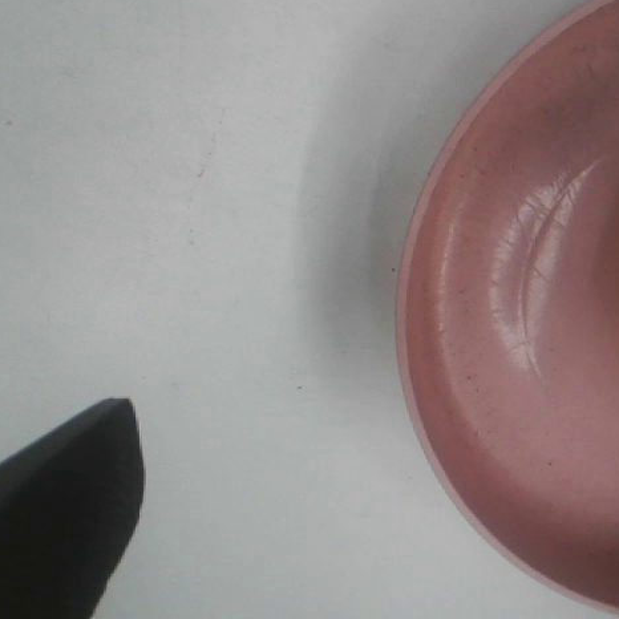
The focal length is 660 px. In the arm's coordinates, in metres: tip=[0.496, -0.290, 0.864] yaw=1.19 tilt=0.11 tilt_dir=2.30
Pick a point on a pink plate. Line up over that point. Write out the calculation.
Pink plate: at (541, 356)
Going straight down, the gripper lands at: (371, 286)
Gap right in the picture ≈ 0.058 m
Gap up in the picture ≈ -0.024 m
Picture right, in the arm's axes = (cos(yaw), sin(yaw)) = (cos(1.19), sin(1.19)) = (0.372, 0.928)
Picture up, in the arm's axes = (-sin(yaw), cos(yaw)) = (-0.928, 0.372)
Move = gap right × picture right + gap up × picture up = 0.058 × (0.372, 0.928) + (-0.024) × (-0.928, 0.372) = (0.044, 0.045) m
New position = tip + move = (0.496, -0.290) + (0.044, 0.045) = (0.540, -0.245) m
Length of the move = √(0.044² + 0.045²) = 0.063 m
Lined up already (within 0.02 m)? 0.063 ≥ 0.02, so no
